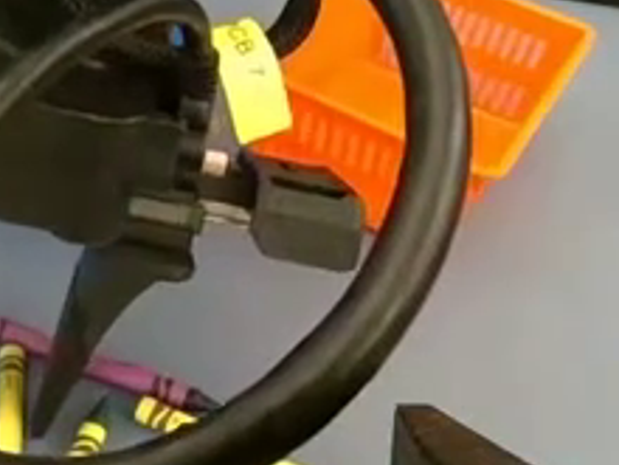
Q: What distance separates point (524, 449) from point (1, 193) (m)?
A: 0.209
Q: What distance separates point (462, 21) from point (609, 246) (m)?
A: 0.134
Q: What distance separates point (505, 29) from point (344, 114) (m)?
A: 0.147
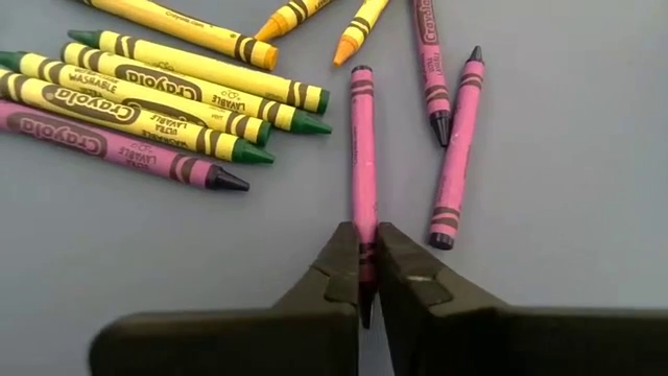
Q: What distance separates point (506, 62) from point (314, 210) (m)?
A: 0.112
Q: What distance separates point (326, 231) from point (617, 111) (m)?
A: 0.147
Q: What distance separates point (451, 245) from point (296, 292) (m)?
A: 0.068
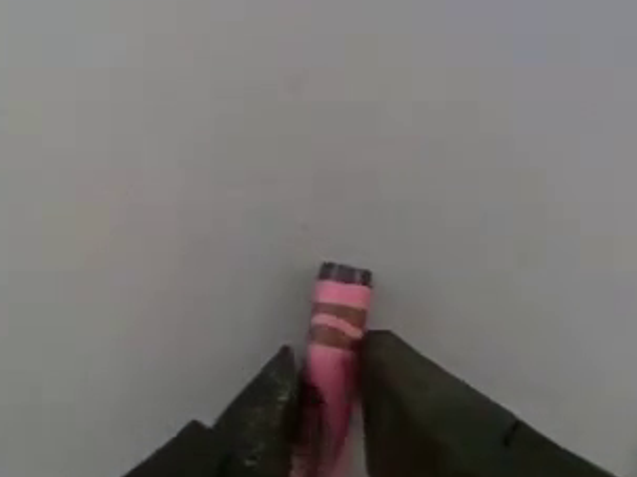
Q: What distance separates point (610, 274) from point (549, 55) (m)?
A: 0.034
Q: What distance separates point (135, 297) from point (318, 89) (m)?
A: 0.041
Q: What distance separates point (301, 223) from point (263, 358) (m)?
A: 0.020
